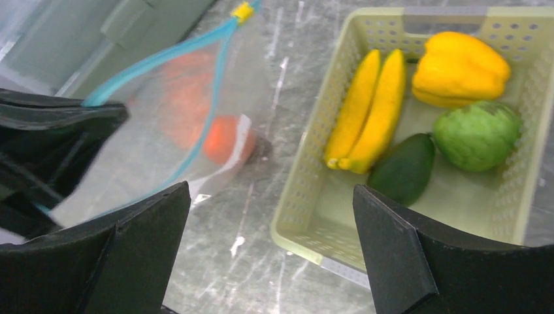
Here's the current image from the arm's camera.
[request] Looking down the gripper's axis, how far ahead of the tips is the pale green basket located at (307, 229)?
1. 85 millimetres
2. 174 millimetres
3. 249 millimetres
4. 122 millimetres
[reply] 1
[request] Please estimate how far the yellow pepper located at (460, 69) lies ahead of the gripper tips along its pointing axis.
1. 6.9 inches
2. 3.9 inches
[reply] 1
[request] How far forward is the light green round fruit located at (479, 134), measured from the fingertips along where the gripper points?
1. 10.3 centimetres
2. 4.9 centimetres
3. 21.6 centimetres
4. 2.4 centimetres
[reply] 1
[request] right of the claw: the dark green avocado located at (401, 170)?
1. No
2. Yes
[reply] 2
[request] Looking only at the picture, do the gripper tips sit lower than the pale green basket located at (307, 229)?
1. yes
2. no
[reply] 2
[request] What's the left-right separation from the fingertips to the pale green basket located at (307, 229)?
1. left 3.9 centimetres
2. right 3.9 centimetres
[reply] 2
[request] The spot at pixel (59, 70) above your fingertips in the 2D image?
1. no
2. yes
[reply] 2
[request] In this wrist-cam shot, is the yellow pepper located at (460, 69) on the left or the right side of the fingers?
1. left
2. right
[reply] 2
